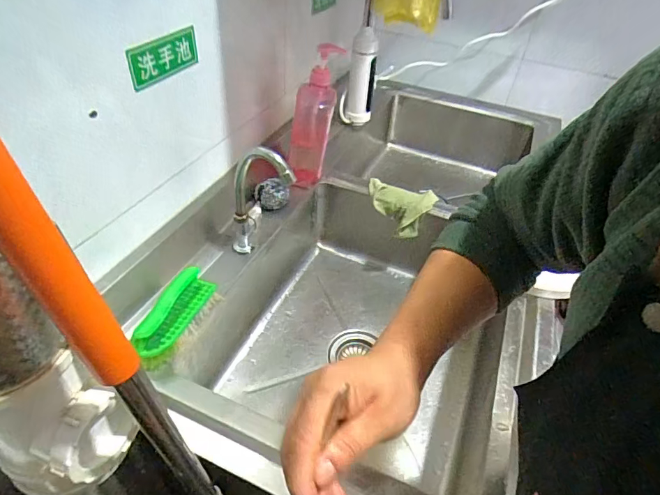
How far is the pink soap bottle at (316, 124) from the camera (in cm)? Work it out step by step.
Edge pixels: (326, 43), (301, 186)
True span parallel to the image plane ~ 28.6 cm
Apparent span = sqrt((326 - 301)**2 + (186 - 43)**2) = 145 px
Focal length ~ 420 px
Distance = focal length * true span / apparent span = 420 * 28.6 / 145 = 82.8 cm
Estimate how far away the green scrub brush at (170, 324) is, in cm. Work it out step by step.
Edge pixels: (210, 281), (145, 369)
True span parallel to the image plane ~ 15.0 cm
Apparent span = sqrt((210 - 145)**2 + (369 - 281)**2) = 109 px
Distance = focal length * true span / apparent span = 420 * 15.0 / 109 = 57.8 cm
